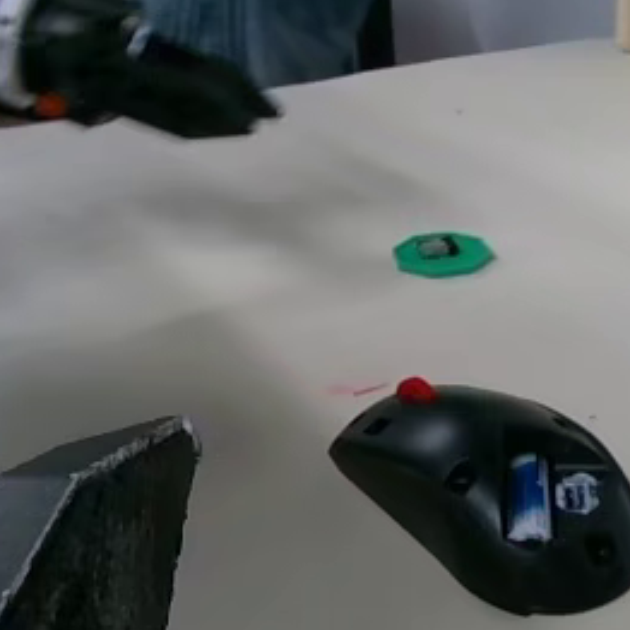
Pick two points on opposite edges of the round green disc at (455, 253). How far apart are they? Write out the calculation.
Actual size: about 4.7 cm
Edge pixels: (398, 259), (491, 250)
Size in the image = sqrt((491 - 398)^2 + (259 - 250)^2) = 93 px
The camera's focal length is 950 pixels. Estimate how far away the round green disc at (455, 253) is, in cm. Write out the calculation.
Depth = focal length * actual size / size in the image = 950 * 4.7 / 93 = 48.0 cm
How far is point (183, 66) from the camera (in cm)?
41.9
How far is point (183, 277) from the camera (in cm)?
44.8
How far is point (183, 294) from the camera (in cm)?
43.3
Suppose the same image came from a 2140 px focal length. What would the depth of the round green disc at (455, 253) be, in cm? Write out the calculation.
Depth = focal length * actual size / size in the image = 2140 * 4.7 / 93 = 108.2 cm
